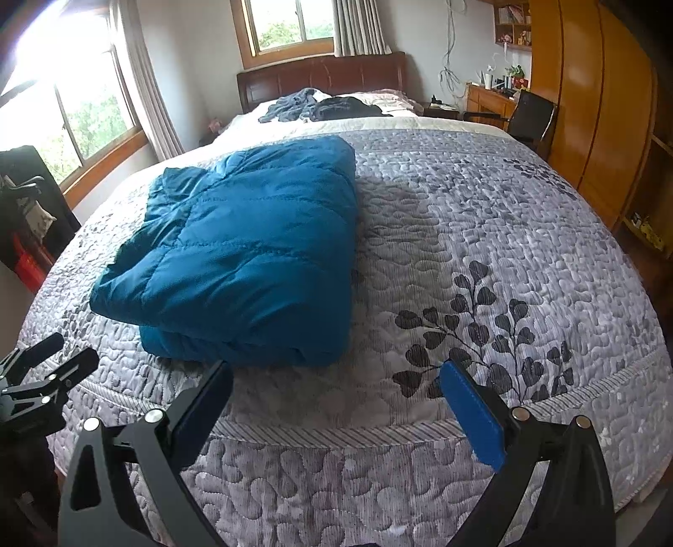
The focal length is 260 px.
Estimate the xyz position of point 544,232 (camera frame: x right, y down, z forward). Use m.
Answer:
(0.296, -0.075, 0.273)

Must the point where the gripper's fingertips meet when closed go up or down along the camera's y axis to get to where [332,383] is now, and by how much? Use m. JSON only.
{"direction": "down", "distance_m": 0.040}

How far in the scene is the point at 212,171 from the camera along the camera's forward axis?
250mm

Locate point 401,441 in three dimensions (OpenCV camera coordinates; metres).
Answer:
(0.047, 0.112, 0.157)

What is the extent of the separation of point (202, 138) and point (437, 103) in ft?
8.670

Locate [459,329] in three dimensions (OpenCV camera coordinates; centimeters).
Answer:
(10.9, 3.9, 20.7)

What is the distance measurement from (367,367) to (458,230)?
202 millimetres

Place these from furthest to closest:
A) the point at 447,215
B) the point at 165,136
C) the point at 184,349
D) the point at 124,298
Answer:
1. the point at 165,136
2. the point at 447,215
3. the point at 184,349
4. the point at 124,298

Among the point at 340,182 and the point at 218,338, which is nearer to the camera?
the point at 218,338

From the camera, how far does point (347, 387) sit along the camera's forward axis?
0.189 meters

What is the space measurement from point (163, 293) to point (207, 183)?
143 millimetres

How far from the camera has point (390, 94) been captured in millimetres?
1828

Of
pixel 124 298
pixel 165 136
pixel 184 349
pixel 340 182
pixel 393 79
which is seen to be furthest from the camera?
pixel 393 79

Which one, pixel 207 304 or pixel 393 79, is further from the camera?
pixel 393 79

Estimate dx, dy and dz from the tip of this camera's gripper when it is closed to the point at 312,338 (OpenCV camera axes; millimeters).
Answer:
(-16, -4, 29)

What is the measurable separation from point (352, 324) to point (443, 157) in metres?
0.402

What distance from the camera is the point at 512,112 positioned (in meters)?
1.371

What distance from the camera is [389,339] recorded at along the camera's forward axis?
21.1cm

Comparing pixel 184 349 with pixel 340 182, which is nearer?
pixel 184 349

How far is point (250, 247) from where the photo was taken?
162mm

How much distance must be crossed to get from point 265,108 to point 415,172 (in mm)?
2250

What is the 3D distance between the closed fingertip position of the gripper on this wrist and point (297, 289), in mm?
47

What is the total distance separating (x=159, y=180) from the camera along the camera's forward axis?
0.228m

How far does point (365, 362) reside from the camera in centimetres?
20.0

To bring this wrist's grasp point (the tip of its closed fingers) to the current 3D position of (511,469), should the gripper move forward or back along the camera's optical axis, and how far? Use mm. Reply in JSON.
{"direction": "back", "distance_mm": 87}

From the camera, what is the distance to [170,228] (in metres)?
0.178

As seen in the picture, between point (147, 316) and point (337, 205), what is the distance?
0.176 meters
